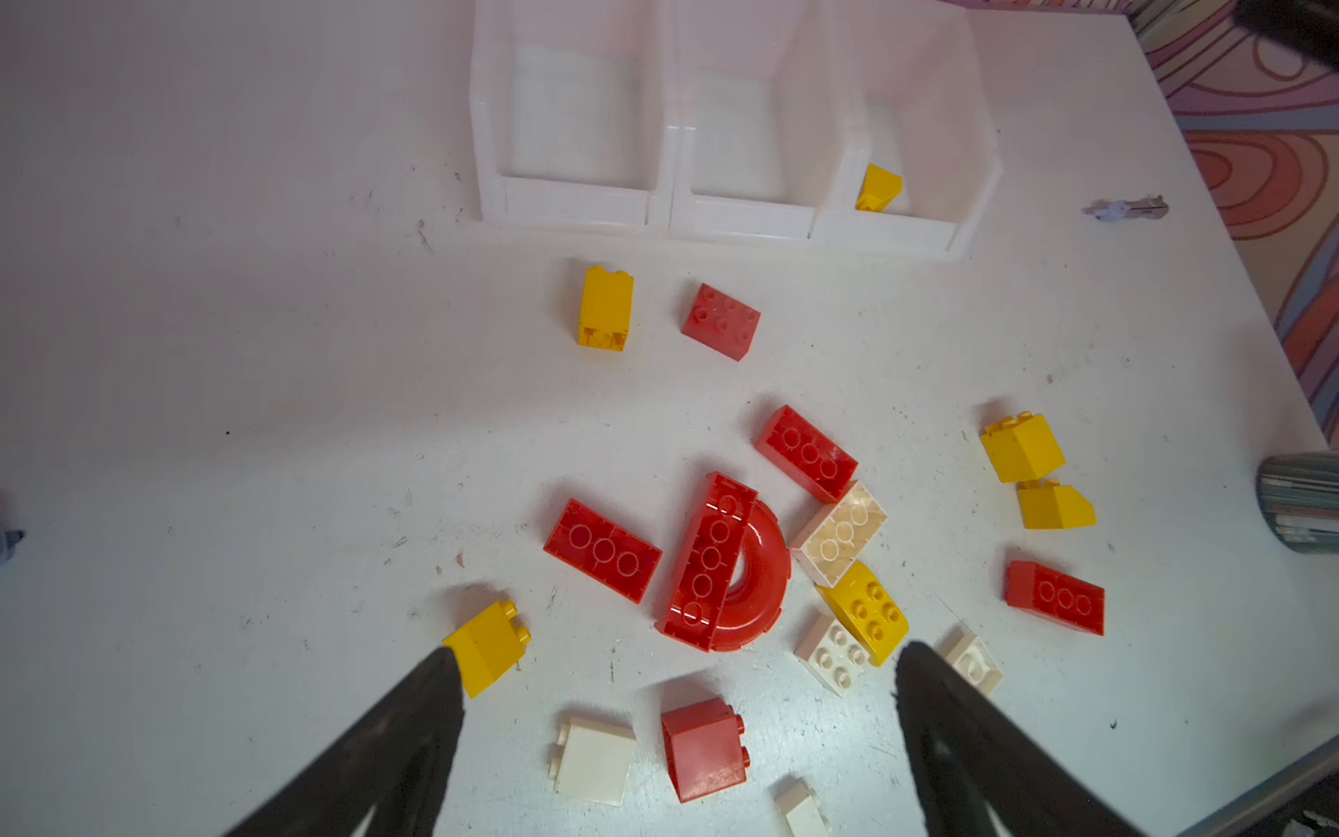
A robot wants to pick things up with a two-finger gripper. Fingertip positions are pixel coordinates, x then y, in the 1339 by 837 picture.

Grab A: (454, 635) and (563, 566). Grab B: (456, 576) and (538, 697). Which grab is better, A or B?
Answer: B

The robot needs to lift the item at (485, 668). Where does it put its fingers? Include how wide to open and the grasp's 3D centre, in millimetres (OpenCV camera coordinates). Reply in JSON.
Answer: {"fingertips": [[450, 594], [529, 691]], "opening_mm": 68, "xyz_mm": [-103, 122, 265]}

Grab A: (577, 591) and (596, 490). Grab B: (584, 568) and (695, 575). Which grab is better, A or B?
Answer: A

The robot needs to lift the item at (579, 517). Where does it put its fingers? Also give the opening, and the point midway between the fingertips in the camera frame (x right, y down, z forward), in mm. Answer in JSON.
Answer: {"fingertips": [[581, 593], [623, 508]], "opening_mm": 53, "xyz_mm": [-43, 80, 290]}

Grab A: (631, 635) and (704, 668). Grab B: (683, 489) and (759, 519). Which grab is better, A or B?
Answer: B

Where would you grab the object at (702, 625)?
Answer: [[677, 501], [739, 585]]

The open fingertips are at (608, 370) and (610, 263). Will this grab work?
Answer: Yes

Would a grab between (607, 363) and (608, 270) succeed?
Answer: Yes

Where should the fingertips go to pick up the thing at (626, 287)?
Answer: [[565, 310], [641, 320]]

